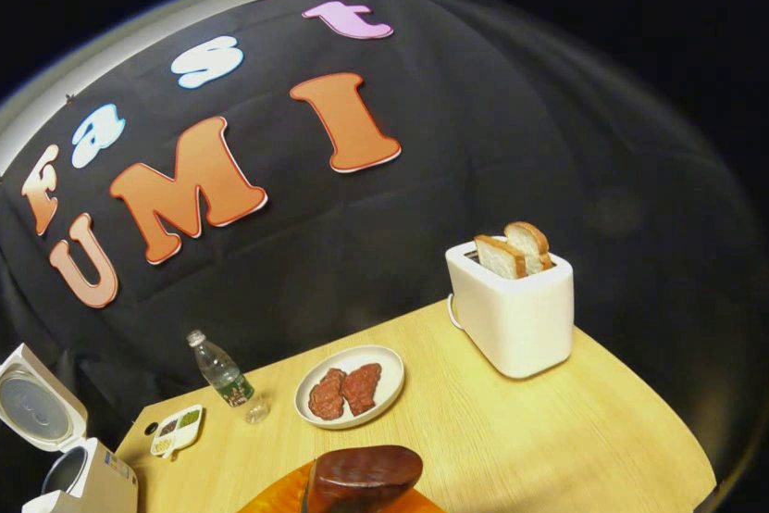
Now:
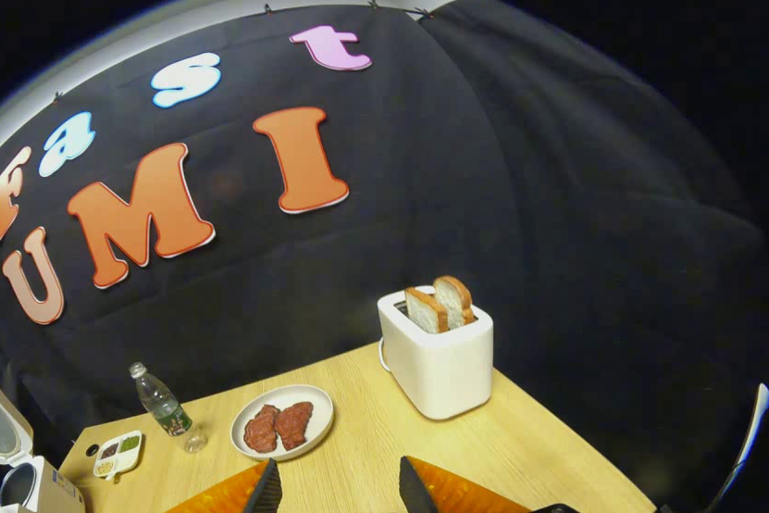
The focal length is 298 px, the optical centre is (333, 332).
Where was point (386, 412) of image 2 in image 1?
[460, 372]
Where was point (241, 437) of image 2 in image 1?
[306, 404]
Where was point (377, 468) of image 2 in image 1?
[452, 433]
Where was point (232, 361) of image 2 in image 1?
[296, 328]
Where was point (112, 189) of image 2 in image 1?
[154, 167]
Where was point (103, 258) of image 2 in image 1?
[153, 235]
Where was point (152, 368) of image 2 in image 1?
[211, 336]
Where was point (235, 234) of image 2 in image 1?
[287, 198]
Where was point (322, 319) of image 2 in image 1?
[387, 280]
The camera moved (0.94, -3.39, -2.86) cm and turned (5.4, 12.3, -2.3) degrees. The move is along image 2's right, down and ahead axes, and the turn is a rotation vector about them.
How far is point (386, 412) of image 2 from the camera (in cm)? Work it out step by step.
In image 1: (460, 372)
Lens distortion: too large to triangulate
Estimated depth ≈ 47.2 cm
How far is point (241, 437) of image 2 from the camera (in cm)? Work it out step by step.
In image 1: (306, 404)
Lens distortion: too large to triangulate
Estimated depth ≈ 50.0 cm
